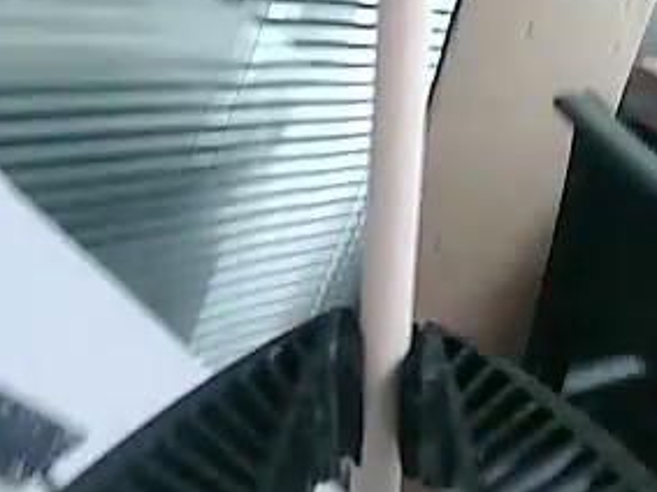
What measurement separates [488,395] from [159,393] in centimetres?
49.6

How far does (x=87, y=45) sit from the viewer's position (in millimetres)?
965

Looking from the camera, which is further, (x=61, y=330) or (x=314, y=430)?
(x=61, y=330)

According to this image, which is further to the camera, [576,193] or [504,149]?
[504,149]

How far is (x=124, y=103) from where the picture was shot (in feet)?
3.362

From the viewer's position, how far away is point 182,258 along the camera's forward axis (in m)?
1.184

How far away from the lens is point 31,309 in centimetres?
62.0

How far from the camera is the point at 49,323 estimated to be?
2.016ft

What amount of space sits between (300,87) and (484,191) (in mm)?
313

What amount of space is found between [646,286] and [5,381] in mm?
387

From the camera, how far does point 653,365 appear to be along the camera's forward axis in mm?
697

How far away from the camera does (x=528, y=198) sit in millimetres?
1457

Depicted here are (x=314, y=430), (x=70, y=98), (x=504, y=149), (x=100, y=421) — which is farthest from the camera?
(x=504, y=149)

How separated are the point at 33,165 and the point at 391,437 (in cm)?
89.9

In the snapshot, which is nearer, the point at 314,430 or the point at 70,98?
the point at 314,430

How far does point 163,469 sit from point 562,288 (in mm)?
708

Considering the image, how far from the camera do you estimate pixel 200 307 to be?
123.9 centimetres

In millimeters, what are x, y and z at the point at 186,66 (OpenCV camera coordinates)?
(-142, -181, 1058)

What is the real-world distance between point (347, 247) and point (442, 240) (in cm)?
13.3

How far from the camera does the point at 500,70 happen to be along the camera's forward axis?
1279 mm

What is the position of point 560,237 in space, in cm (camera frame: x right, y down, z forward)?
(17.1, -0.6, 76.1)

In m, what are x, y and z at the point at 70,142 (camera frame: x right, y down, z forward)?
(-0.239, -0.097, 1.001)

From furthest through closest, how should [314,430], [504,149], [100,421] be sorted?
[504,149], [100,421], [314,430]
